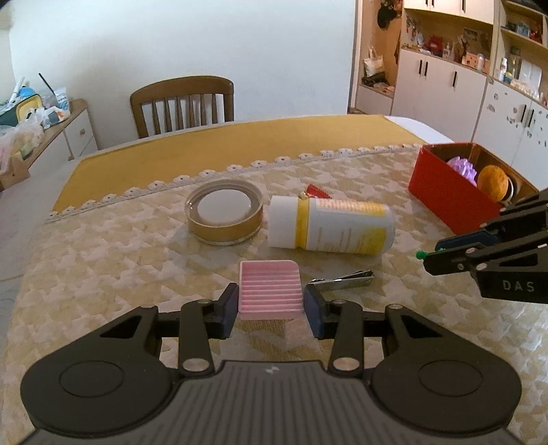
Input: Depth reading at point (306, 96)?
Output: Approx. 114.7 cm
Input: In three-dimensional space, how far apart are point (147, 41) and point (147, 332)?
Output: Approx. 111.4 cm
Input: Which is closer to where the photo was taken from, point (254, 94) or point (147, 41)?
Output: Point (147, 41)
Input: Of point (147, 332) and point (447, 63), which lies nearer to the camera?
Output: Point (147, 332)
